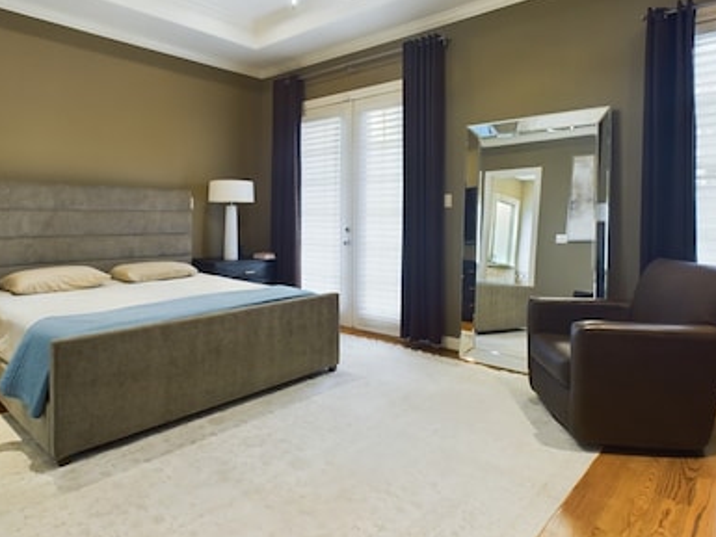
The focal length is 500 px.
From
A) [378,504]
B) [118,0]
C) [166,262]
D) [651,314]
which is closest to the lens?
[378,504]

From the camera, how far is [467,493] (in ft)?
7.61

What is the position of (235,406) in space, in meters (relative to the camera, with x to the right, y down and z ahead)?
(-0.77, 0.82, 3.14)

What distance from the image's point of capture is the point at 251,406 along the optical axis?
124 inches

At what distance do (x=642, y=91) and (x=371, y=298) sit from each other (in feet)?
9.38

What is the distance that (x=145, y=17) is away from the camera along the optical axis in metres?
4.07

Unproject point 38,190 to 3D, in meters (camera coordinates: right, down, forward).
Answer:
(-2.61, -0.64, 3.80)

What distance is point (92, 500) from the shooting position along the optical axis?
2082 mm

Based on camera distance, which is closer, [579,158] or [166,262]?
[579,158]

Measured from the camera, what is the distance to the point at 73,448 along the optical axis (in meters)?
2.35

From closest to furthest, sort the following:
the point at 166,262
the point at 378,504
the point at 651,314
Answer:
the point at 378,504
the point at 651,314
the point at 166,262

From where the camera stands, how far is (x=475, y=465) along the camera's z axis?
256 cm

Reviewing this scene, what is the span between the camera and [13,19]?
3.66 meters

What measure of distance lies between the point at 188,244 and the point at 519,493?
3.74 meters

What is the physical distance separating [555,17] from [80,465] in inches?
167

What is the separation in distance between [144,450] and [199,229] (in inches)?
125

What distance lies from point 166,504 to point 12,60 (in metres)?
3.71

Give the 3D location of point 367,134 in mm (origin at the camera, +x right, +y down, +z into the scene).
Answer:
(67, -1379, 5033)

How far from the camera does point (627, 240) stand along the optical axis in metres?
3.68

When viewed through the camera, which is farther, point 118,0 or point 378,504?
point 118,0

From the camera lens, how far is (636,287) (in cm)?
337

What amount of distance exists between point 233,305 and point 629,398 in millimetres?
2180
